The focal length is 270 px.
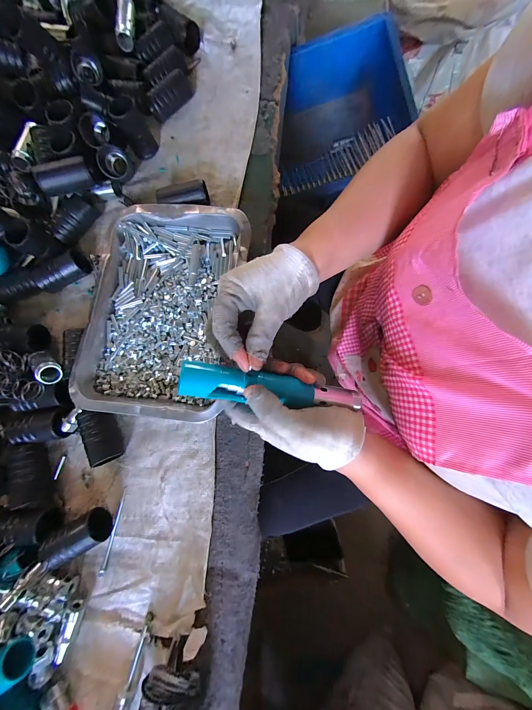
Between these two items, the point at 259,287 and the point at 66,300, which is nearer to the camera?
the point at 259,287

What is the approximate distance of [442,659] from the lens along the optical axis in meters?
0.697

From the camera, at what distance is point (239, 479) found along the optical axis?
0.976 feet

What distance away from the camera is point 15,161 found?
357mm

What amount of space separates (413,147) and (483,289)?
0.186 meters

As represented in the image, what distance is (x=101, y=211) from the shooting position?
1.274ft

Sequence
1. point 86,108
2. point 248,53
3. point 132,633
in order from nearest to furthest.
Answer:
1. point 132,633
2. point 86,108
3. point 248,53

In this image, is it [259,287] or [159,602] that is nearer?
[259,287]

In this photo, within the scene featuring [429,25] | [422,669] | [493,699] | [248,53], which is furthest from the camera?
[422,669]

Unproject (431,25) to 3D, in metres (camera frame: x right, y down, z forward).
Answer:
(0.356, -0.706, 0.579)

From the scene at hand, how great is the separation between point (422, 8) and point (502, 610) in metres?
1.032

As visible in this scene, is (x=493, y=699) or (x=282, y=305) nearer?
(x=282, y=305)

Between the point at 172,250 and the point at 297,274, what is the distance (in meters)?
0.203

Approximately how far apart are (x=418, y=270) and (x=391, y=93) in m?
0.705

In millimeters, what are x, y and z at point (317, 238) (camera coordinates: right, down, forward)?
(47, -107, 249)

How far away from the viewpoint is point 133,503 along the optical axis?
30.5cm

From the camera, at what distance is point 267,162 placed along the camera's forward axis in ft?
1.207

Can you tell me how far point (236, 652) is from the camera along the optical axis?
270mm

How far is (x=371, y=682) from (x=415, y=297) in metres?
0.916

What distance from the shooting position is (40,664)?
26.2 cm

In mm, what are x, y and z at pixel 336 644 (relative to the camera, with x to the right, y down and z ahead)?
(181, 744, 693)

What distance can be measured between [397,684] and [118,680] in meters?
0.741

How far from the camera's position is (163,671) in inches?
9.20
